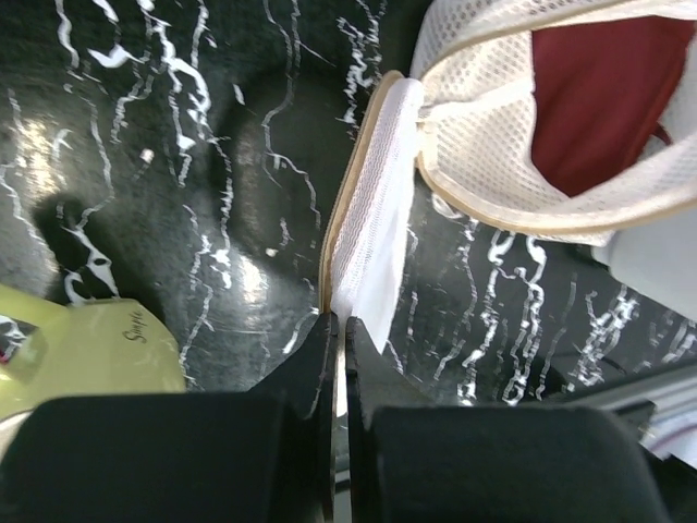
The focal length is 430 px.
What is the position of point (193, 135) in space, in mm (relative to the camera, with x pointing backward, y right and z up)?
(-231, -86, 71)

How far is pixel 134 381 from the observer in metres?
0.171

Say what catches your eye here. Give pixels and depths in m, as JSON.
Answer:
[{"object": "laundry bag", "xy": [490, 174], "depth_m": 0.255}, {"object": "maroon bra", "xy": [599, 98], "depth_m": 0.256}]

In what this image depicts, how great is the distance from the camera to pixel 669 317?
495mm

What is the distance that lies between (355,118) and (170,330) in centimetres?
17.7

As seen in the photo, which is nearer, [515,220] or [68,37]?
[68,37]

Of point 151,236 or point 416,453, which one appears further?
point 151,236

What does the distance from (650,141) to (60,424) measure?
31.4cm

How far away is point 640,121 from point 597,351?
0.293 metres

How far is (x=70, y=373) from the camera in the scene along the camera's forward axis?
0.530 ft

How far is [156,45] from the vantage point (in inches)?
8.22

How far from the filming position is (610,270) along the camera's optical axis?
386mm

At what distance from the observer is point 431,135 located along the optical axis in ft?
0.807

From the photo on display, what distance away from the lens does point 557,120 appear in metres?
0.261

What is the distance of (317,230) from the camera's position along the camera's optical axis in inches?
11.04

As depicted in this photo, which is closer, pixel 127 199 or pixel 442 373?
pixel 127 199

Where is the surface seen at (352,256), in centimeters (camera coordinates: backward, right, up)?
(-13.7, 0.1, 0.3)

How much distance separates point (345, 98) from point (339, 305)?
0.161 meters
